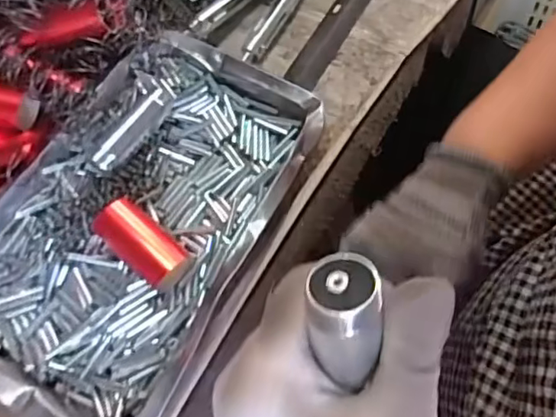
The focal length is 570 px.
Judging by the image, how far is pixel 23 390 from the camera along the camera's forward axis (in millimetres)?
394

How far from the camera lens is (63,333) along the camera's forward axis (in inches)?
16.22

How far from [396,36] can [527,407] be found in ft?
0.972

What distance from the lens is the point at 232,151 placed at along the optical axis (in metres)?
0.440

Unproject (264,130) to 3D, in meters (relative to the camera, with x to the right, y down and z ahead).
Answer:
(-0.008, -0.061, 0.435)

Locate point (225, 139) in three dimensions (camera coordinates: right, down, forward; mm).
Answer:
(-37, -55, 443)

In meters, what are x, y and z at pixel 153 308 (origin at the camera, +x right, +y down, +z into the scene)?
(-0.075, 0.061, 0.405)

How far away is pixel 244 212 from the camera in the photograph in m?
0.422

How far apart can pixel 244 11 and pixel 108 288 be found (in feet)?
0.803

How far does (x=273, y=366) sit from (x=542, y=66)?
25.3 cm

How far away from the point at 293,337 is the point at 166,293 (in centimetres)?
21.2

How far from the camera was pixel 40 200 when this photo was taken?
0.438 m

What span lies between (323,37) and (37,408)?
0.321 m

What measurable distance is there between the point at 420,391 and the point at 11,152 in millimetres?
343

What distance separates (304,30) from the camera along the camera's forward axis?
0.473 metres

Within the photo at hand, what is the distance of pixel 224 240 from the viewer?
417 mm

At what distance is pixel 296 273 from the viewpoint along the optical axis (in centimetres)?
23.1

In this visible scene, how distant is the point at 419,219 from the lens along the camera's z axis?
29.7 centimetres
